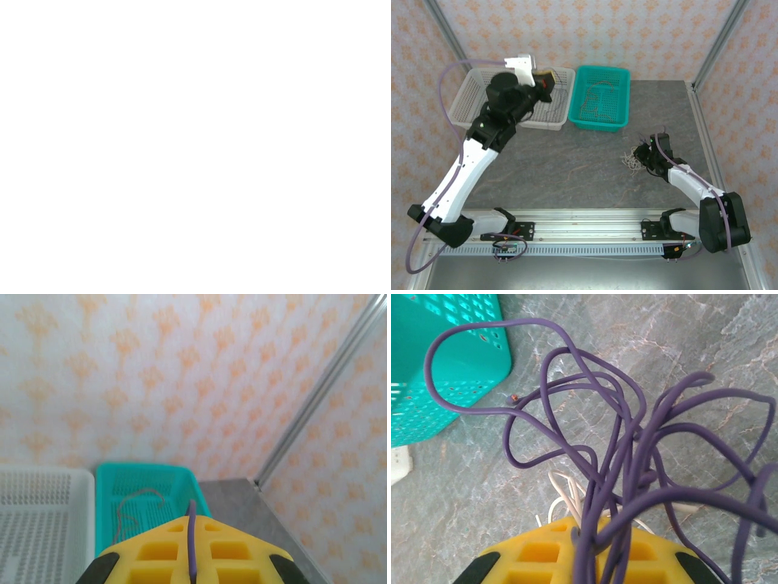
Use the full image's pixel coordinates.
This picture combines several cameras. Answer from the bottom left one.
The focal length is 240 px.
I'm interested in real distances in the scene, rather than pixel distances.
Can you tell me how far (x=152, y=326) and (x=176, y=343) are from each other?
6.4cm

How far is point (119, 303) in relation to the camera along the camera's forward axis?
1.362ft

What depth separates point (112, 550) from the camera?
0.217 feet

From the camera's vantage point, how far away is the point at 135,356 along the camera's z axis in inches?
19.03

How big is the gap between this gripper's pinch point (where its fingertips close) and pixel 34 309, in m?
0.445

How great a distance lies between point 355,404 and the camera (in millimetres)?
692

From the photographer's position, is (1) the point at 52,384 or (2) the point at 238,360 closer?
(1) the point at 52,384

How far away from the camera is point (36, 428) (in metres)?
0.491

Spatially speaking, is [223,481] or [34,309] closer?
[34,309]

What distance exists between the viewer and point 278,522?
796mm

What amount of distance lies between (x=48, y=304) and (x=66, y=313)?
26 mm

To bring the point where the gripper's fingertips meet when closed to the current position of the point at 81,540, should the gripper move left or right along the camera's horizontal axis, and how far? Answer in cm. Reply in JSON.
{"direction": "left", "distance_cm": 20.9}

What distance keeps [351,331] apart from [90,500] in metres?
0.826

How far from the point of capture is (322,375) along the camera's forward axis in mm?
750

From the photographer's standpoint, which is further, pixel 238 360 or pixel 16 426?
pixel 238 360

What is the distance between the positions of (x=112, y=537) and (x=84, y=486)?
136mm

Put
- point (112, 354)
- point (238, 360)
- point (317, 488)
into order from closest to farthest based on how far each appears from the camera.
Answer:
point (112, 354)
point (238, 360)
point (317, 488)

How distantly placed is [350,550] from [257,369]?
1.946 ft

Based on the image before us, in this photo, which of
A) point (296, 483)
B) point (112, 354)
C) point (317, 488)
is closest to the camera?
point (112, 354)

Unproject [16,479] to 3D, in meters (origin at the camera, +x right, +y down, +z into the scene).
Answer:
(-0.377, 0.086, 0.509)

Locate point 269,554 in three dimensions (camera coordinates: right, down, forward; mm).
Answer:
(21, 31, 64)

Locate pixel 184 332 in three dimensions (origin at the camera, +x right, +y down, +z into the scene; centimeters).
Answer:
(-1.2, -22.2, 49.3)

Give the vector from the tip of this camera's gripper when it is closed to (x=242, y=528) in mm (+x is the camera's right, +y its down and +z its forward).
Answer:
(159, 238, 635)

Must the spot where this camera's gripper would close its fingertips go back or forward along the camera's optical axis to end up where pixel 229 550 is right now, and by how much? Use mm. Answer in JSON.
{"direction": "back", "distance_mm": 21}

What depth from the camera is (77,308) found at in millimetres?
394

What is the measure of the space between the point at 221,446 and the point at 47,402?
496mm

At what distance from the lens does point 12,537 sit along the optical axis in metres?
0.480
